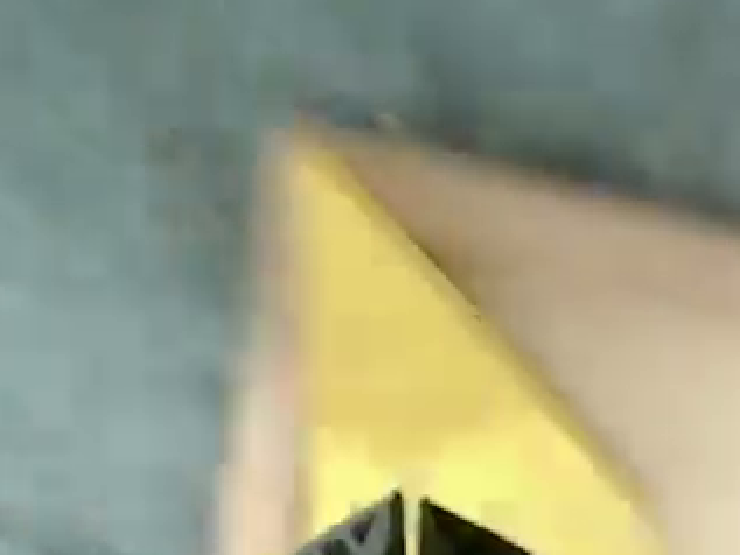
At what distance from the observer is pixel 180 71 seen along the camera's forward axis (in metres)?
0.13

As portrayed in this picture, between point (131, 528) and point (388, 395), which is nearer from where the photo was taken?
point (388, 395)

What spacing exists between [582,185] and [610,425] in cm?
3.4

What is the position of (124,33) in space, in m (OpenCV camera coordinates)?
(-0.028, -0.028, 0.134)

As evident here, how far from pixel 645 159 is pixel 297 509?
69 mm

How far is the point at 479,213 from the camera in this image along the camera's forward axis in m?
0.13

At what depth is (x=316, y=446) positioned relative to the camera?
147 millimetres

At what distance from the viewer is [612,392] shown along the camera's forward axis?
0.455 ft

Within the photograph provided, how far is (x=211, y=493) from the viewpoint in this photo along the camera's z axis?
16.4 centimetres

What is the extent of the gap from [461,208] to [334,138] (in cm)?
1.7

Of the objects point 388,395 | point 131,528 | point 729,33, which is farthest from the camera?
point 131,528

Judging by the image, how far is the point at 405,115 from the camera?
13.1 cm

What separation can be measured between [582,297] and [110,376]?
0.07 m

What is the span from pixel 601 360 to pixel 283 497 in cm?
4.9

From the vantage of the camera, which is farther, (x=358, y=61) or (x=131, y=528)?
(x=131, y=528)

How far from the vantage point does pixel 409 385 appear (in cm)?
14.2

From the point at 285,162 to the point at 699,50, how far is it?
52 mm

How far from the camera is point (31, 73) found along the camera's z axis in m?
0.14

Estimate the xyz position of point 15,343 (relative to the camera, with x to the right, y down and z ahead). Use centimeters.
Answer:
(-4.9, 1.0, 15.7)

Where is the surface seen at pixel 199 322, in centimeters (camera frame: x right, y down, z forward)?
(-2.3, 0.6, 14.9)

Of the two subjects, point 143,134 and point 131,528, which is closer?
point 143,134

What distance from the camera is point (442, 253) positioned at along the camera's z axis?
138 mm

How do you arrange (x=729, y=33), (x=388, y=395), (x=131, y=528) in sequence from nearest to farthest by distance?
1. (x=729, y=33)
2. (x=388, y=395)
3. (x=131, y=528)
